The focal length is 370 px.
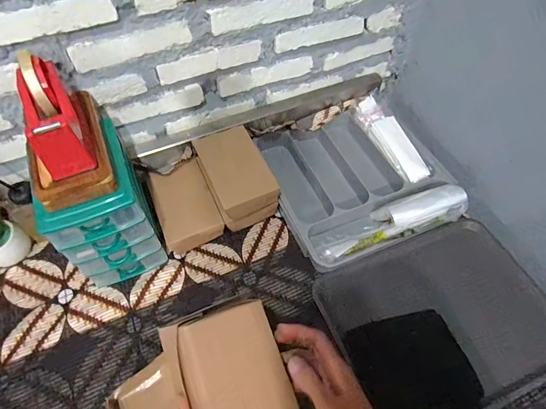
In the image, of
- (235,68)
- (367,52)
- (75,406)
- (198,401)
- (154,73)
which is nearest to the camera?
(198,401)

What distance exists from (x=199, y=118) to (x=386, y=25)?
433mm

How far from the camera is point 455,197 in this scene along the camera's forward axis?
2.206 feet

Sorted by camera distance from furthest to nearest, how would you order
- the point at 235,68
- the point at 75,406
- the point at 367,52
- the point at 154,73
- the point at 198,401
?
1. the point at 367,52
2. the point at 235,68
3. the point at 154,73
4. the point at 75,406
5. the point at 198,401

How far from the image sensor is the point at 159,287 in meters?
0.660

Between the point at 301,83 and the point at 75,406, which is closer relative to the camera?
the point at 75,406

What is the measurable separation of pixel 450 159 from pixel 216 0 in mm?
605

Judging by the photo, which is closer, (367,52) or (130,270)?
(130,270)

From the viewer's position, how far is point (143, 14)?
0.555 meters

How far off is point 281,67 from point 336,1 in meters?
0.153

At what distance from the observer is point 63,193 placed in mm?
491

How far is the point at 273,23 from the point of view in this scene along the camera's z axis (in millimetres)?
656

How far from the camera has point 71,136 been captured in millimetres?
475

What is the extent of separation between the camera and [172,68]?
2.103ft

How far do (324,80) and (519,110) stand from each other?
15.07 inches

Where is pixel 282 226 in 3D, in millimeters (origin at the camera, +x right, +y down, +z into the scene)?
(18, 43, 729)

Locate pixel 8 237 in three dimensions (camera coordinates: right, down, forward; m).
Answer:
(-0.474, 0.058, 0.659)

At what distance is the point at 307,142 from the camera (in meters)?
0.841

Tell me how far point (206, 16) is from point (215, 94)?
0.161m

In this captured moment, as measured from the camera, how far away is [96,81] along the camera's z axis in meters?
0.600

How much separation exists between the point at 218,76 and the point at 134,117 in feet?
0.578

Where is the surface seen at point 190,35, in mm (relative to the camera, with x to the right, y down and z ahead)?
(-137, -279, 606)

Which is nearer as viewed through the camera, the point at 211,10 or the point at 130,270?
the point at 211,10
